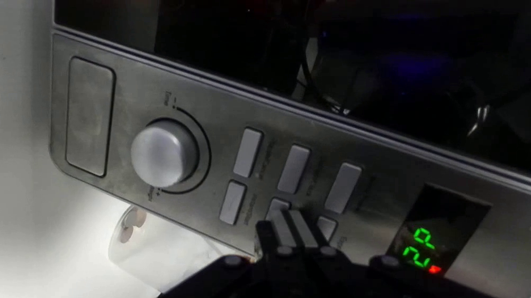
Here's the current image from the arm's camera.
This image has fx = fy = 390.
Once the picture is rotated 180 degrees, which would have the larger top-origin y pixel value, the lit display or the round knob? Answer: The round knob.
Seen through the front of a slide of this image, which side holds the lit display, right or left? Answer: Right.
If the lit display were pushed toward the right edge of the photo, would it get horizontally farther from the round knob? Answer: Yes.
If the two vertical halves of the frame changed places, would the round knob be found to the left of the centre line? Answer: No.
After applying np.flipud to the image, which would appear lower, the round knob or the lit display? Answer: The round knob.
